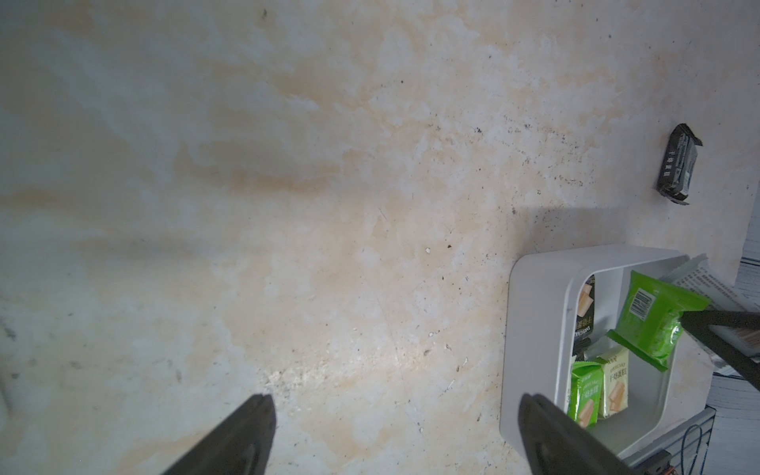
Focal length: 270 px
### in the photo, does the black packet at (679, 160) have to go down or up to get to the green packet at (647, 330)?
down

### Does the black packet at (679, 160) appear to the left of the jaws? Yes or no?
no

### In the camera image, which side of the hand is the green packet at (647, 330) on: right or left?
right

